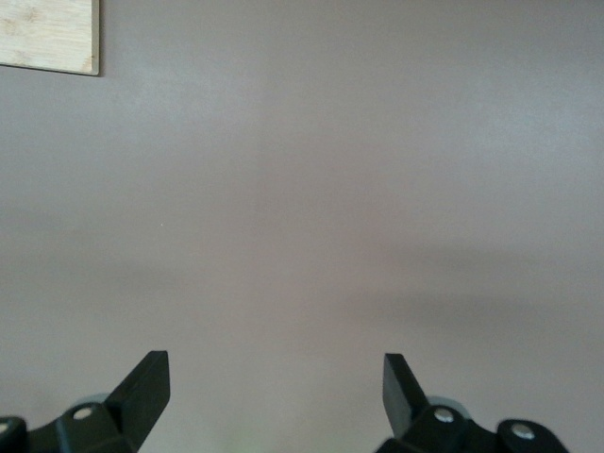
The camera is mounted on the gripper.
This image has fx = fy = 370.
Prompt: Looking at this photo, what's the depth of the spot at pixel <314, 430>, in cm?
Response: Around 61.3cm

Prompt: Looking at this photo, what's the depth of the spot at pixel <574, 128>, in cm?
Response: Around 50.1cm

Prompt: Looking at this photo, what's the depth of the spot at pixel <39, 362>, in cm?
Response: Around 60.5cm

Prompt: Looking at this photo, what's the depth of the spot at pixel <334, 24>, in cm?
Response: Around 48.5cm

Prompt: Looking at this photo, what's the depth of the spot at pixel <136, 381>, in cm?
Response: Around 12.3cm

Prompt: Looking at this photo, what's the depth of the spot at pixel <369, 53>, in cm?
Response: Around 49.1cm

